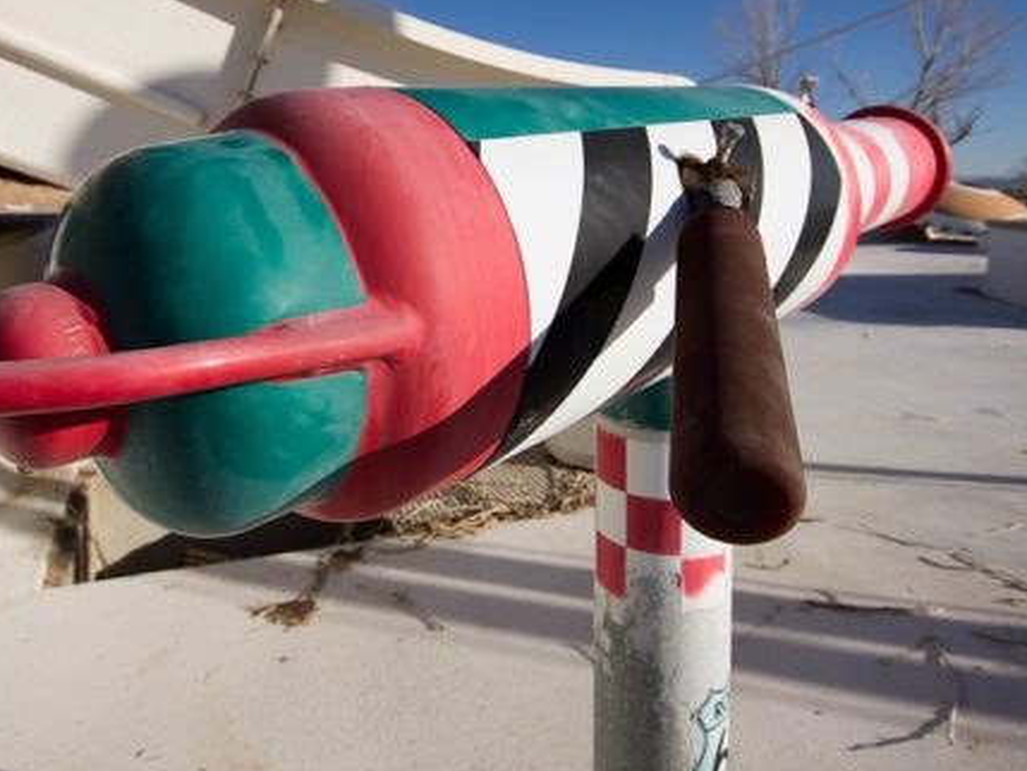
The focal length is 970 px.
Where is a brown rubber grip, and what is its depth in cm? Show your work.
Pixel: (731, 389)
Endpoints: (714, 209), (743, 542)
Apparent size = √((743 - 714)² + (542 - 209)²) = 334 px
Actual size ≈ 12.8 cm
Depth = focal length · actual size / apparent size = 970 · 12.8 / 334 = 37.2 cm
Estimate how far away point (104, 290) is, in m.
0.420
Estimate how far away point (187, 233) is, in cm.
41.1
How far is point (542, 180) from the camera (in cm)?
48.3
